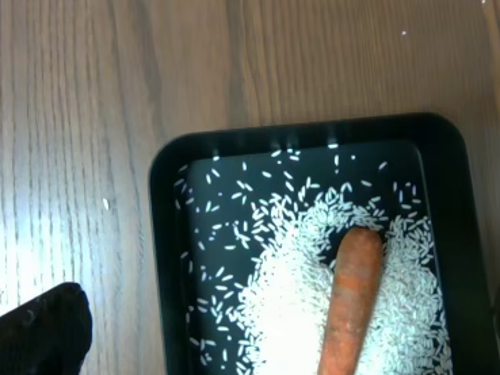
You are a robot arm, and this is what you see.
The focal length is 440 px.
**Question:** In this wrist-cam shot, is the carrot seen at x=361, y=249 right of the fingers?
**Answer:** Yes

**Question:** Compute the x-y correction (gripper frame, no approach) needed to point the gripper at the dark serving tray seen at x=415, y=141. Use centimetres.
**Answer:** right by 8.5, then down by 5.4

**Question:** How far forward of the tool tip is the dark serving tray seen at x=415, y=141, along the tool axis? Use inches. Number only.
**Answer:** 7.9

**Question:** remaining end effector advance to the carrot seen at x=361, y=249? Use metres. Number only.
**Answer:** 0.140

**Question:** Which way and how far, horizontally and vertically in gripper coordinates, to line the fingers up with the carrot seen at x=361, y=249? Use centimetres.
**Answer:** right by 4.3, then down by 9.8

